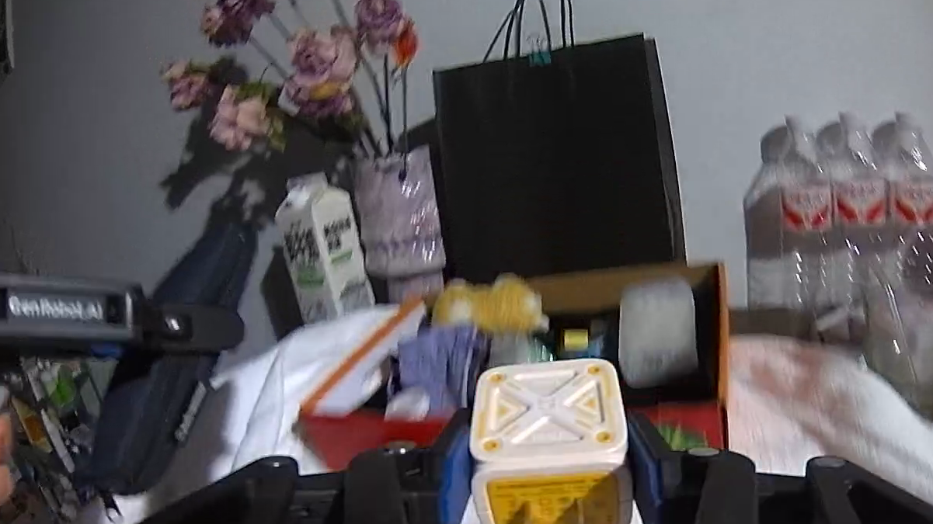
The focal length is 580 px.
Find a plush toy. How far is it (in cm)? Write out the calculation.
Location: (505, 307)
Edge pixels: (433, 306), (540, 303)
Apparent size = sqrt((540 - 433)**2 + (306 - 303)**2) = 107 px
Actual size ~ 9.8 cm
Distance from the camera = focal length * actual size / apparent size = 580 * 9.8 / 107 = 53.1 cm
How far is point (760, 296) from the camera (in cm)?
66.7
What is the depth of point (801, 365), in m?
0.418
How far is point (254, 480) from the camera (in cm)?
7.9
